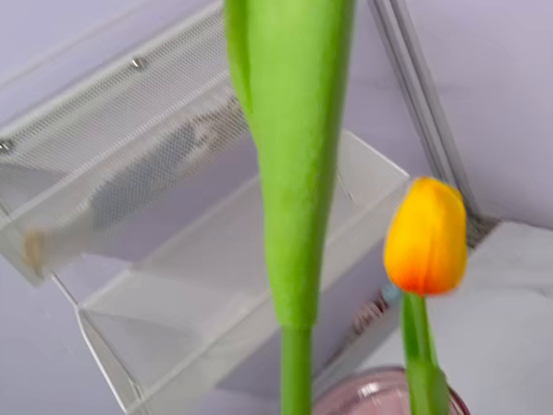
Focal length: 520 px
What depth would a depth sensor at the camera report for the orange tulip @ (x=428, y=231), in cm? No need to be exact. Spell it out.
twenty centimetres

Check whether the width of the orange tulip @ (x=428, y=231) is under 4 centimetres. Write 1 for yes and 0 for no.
1

